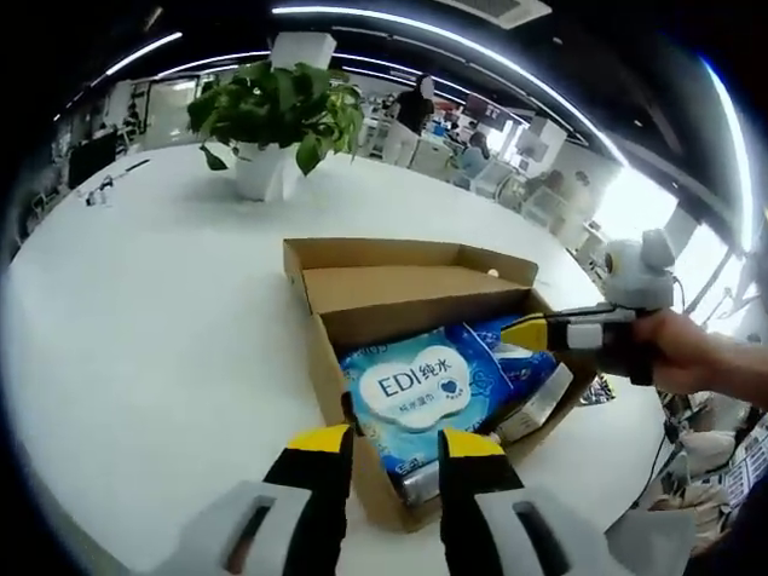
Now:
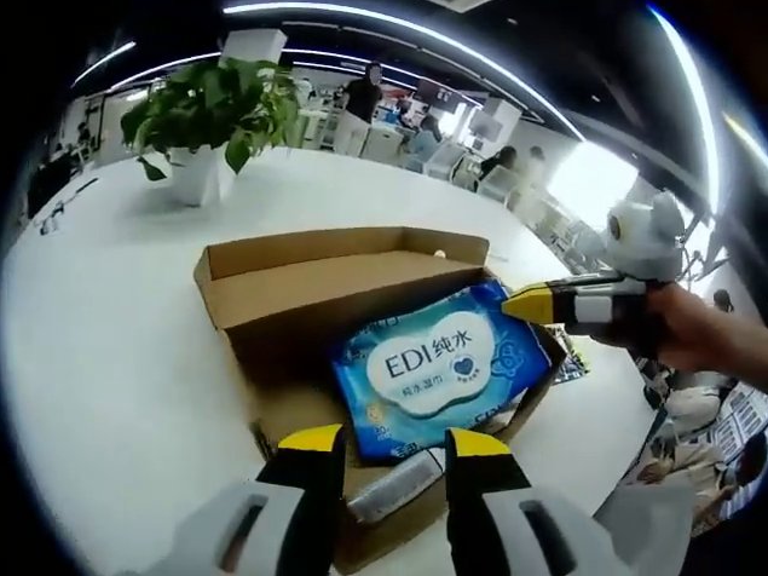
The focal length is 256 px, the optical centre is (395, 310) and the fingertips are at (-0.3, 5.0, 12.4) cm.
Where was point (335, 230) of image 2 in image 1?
[401, 241]
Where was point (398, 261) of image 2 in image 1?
[456, 276]
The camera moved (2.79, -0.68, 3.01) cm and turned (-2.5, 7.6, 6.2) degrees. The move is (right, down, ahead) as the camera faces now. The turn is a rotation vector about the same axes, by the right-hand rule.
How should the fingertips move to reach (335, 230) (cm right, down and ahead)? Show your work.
In image 1: (401, 241)
Lens distortion: too large to triangulate
Estimated depth ≈ 32.2 cm
Right of the camera ≈ -8.0 cm
Down from the camera ≈ -10.7 cm
Offset = (right, down, depth) − fingertips = (-8.0, -10.7, 32.2) − (-0.3, 5.0, 12.4) = (-7.7, -15.7, 19.8) cm
Between the fingers? no
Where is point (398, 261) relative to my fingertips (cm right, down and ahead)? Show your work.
In image 1: (456, 276)
Lens distortion: too large to triangulate
Estimated depth ≈ 31.4 cm
Right of the camera = (x − centre x) × depth ÷ focal length = (398 − 395) × 31.4 ÷ 256 = 0.4 cm
Down from the camera = (y − centre y) × depth ÷ focal length = (261 − 310) × 31.4 ÷ 256 = -6.0 cm
Offset = (right, down, depth) − fingertips = (0.4, -6.0, 31.4) − (-0.3, 5.0, 12.4) = (0.7, -11.0, 19.0) cm
Between the fingers? no
